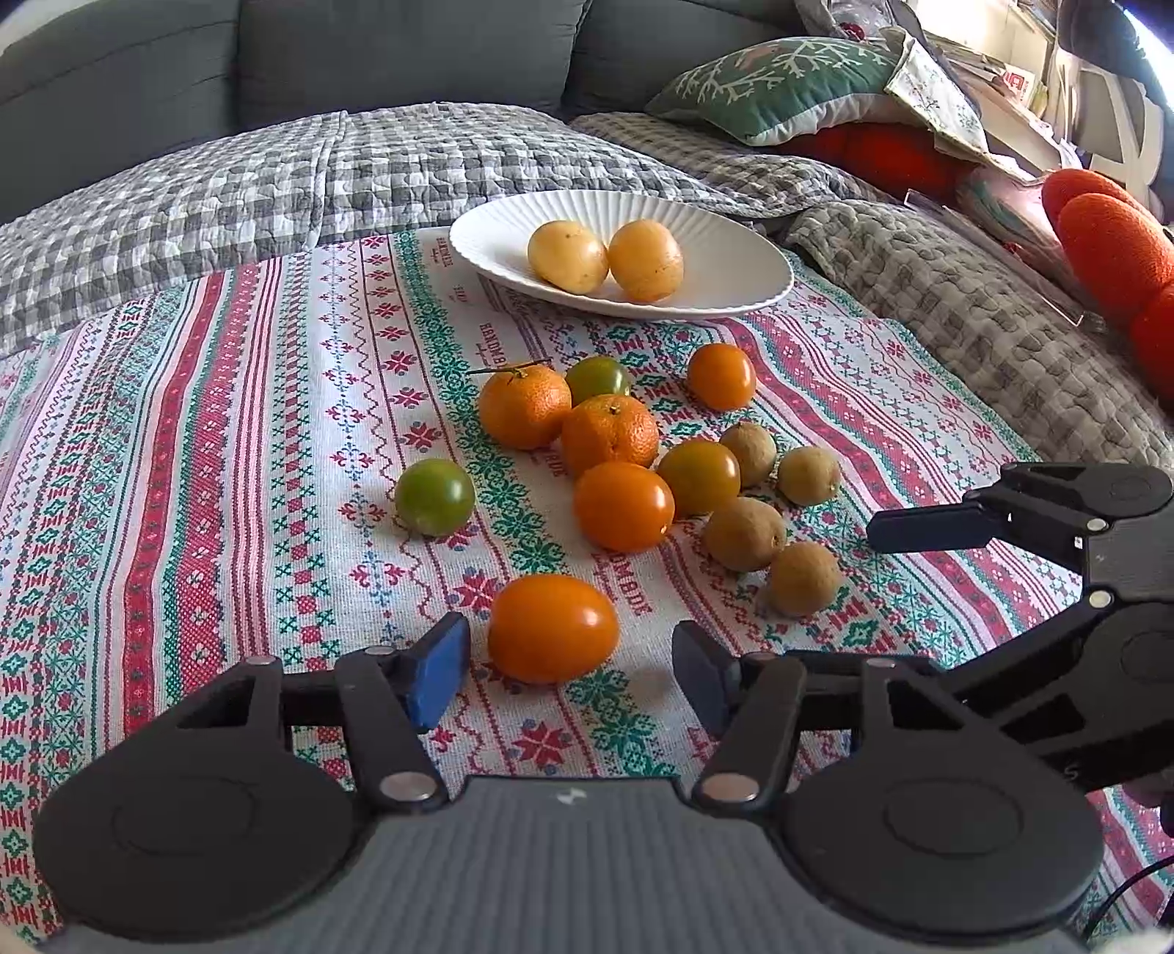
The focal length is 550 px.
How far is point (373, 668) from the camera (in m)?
0.10
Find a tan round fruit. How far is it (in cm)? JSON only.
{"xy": [743, 534], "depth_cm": 18.0}
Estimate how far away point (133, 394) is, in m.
0.22
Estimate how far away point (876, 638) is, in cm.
16.8
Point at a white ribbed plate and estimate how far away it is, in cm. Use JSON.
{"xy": [735, 273], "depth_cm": 32.2}
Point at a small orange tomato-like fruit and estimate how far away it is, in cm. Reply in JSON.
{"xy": [552, 627], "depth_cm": 14.3}
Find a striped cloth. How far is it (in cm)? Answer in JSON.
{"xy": [205, 452], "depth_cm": 20.0}
